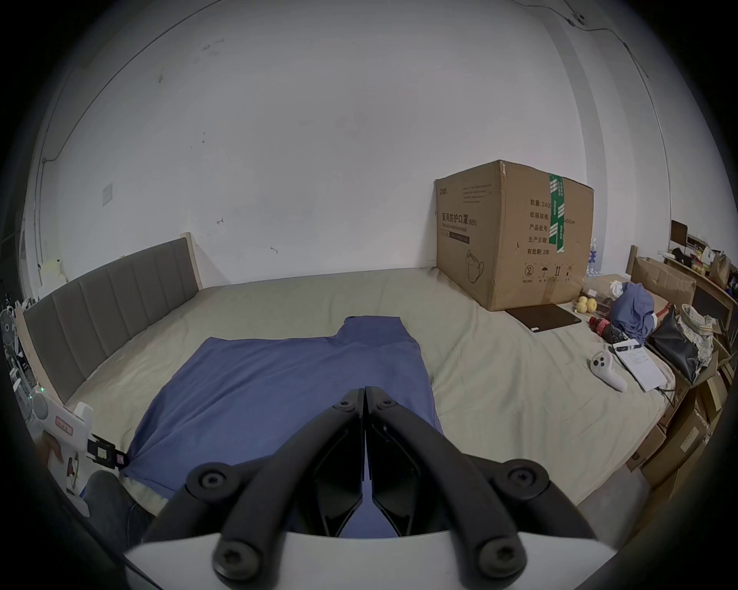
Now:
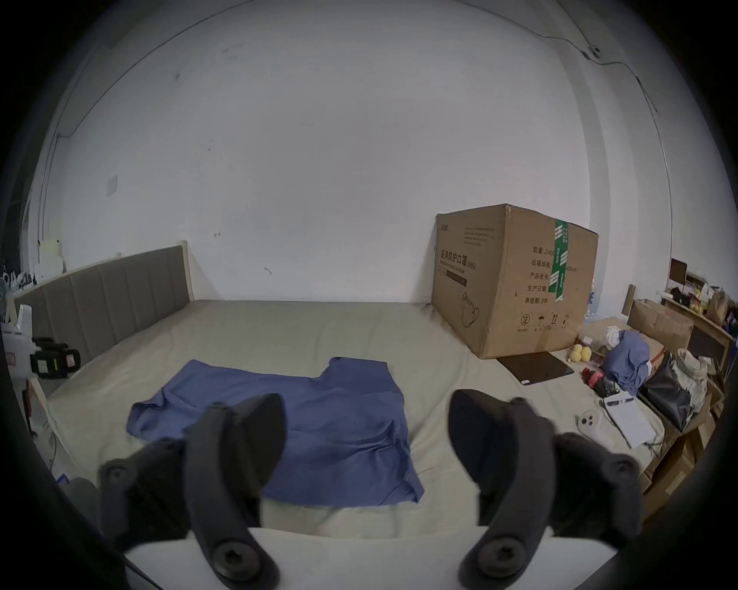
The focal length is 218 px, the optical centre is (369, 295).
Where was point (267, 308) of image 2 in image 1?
[276, 285]
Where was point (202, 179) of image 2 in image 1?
[199, 171]
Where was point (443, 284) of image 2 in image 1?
[447, 246]
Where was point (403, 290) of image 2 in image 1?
[408, 256]
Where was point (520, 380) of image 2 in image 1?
[530, 328]
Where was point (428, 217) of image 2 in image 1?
[426, 183]
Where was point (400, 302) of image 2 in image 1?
[407, 267]
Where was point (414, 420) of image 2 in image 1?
[432, 365]
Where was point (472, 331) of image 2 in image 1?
[479, 285]
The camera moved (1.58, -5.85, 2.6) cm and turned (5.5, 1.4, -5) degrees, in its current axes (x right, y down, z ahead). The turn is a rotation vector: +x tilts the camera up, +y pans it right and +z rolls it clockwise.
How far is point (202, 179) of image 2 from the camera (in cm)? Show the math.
In image 1: (199, 171)
Lens distortion: too large to triangulate
Depth by eye ~ 93.9 cm
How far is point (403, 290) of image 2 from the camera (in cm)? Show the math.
In image 1: (408, 256)
Lens distortion: small
With the camera's turn undone = (408, 256) rotated by (-5.5, -1.4, 5) degrees = (404, 281)
Parallax in y = 281 - 290 = -9 px, too small to triangulate
Depth by eye ~ 120.7 cm
